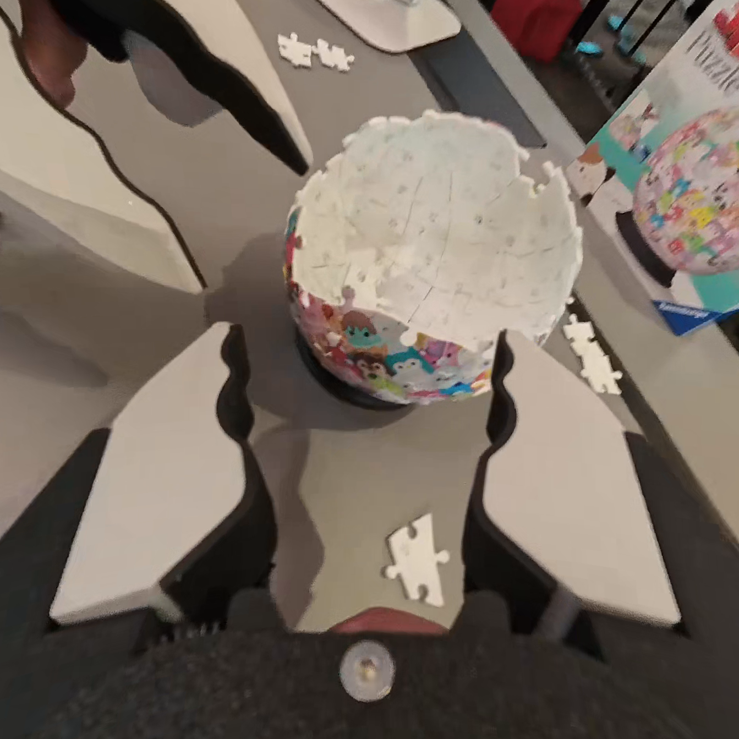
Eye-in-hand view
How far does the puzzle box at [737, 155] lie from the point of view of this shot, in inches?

Approximately 13 in.

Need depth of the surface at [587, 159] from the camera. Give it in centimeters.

I'd estimate 41 cm.

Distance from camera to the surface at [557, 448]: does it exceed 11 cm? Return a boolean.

false

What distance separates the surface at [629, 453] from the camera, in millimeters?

The surface at [629, 453] sits about 83 mm away.

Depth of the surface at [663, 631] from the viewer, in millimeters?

I'd estimate 57 mm.

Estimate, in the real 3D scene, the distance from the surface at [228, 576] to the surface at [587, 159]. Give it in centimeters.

47 cm or so.

